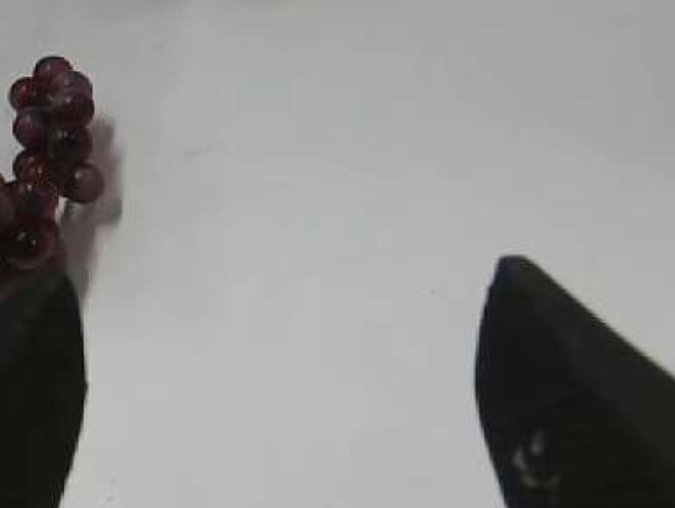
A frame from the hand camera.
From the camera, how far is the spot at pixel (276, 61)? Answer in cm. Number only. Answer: 46.4
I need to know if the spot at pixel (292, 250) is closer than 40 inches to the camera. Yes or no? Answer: yes
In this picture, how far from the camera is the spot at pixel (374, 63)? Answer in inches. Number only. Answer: 18.3
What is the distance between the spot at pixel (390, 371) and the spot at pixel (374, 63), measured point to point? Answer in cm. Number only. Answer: 17.7
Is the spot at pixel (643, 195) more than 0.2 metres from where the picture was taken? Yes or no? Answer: yes
